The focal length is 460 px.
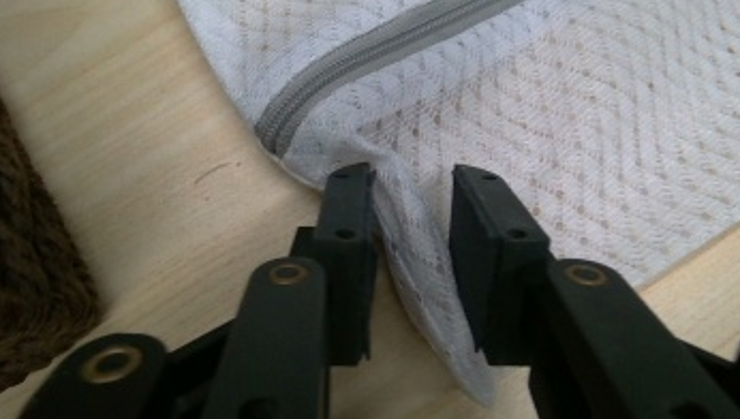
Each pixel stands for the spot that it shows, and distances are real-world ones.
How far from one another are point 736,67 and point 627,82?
1.23 inches

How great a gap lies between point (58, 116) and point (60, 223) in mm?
31

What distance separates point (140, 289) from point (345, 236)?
0.059 m

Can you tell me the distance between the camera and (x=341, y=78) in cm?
11.5

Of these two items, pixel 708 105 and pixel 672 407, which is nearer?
pixel 672 407

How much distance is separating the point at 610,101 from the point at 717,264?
47mm

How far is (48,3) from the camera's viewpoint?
0.122 meters

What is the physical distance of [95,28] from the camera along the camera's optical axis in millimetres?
121

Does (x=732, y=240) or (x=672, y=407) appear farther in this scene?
(x=732, y=240)

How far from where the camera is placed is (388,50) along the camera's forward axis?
118 millimetres

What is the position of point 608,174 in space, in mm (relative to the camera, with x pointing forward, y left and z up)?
(112, -59, 9)

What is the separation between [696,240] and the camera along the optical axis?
0.356 feet

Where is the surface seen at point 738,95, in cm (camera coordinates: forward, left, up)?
(11.8, -9.7, 3.0)

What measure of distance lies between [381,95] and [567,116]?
1.86 inches

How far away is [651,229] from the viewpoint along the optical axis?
0.358 feet

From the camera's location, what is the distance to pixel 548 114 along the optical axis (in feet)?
0.379

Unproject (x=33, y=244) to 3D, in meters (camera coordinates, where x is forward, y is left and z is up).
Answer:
(0.091, 0.066, -0.007)

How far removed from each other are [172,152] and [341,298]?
0.212 feet

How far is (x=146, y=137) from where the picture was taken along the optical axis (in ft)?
0.376

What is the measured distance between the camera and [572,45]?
0.120 meters
